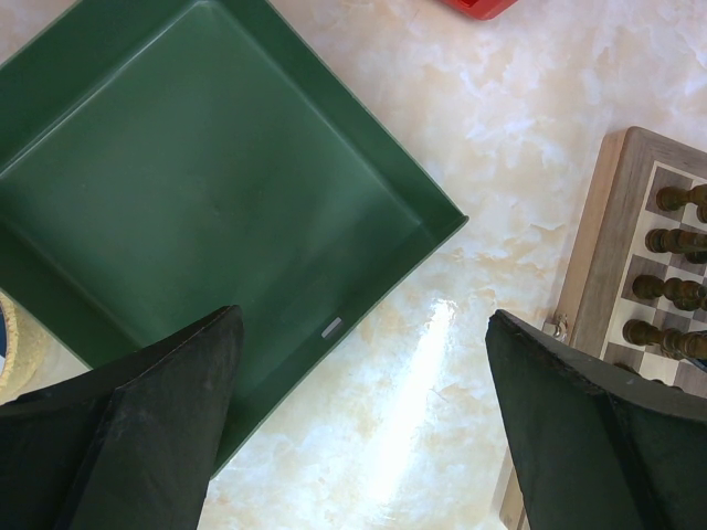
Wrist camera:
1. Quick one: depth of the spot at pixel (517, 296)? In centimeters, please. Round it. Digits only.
30
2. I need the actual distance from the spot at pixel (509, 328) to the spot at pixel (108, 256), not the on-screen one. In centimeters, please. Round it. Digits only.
23
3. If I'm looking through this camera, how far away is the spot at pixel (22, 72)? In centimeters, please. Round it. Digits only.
20
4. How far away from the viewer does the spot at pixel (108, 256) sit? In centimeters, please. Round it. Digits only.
25
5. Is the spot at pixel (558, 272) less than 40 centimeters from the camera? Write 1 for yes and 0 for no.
1
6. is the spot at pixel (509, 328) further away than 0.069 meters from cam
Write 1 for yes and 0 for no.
1
